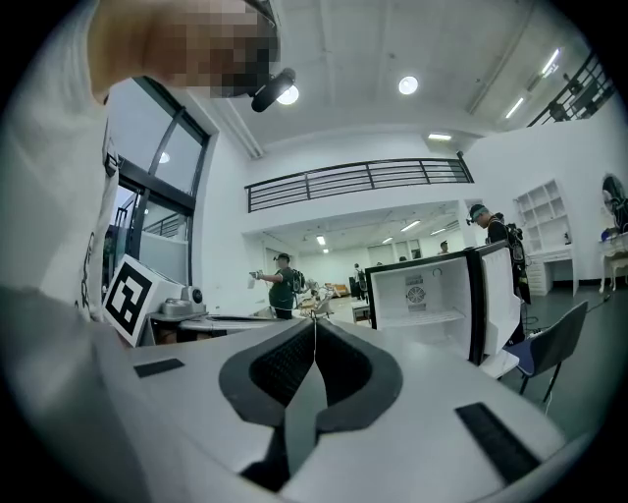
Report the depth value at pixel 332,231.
Relative to the camera, pixel 332,231 sits at a depth of 4.38 metres.

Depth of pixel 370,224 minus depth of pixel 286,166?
The distance from the camera to pixel 370,224 exceeds that to pixel 286,166 by 0.64 metres.

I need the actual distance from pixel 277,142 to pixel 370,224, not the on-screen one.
Going straight from pixel 277,142 to pixel 370,224 covers 3.44 metres.

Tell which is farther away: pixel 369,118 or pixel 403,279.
When pixel 369,118 and pixel 403,279 are compared by camera distance, the farther is pixel 369,118.

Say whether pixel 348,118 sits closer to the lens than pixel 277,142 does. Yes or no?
yes

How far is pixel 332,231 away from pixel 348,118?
The 3D distance between pixel 332,231 and pixel 348,118 comes to 3.05 metres.

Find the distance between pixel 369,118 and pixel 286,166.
The distance separating pixel 369,118 and pixel 286,166 is roughly 2.45 metres.

